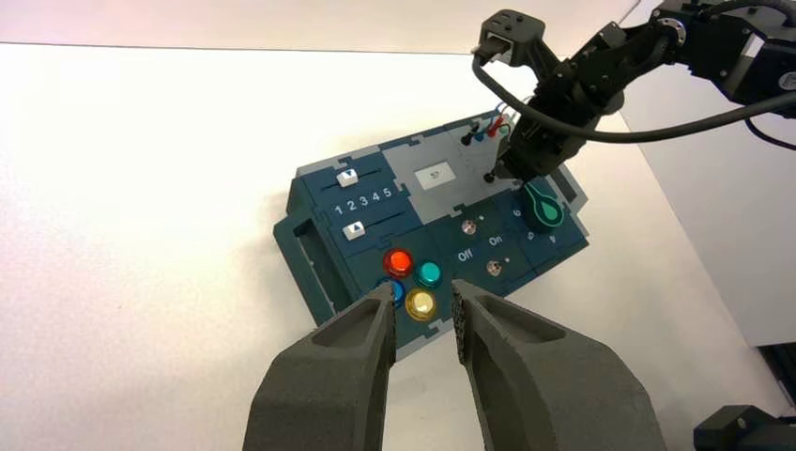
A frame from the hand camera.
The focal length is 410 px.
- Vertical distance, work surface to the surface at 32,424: 0.0 cm
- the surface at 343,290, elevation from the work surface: 6.8 cm
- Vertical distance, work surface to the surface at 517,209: 8.4 cm
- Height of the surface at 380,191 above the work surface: 8.5 cm
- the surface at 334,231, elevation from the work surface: 8.5 cm
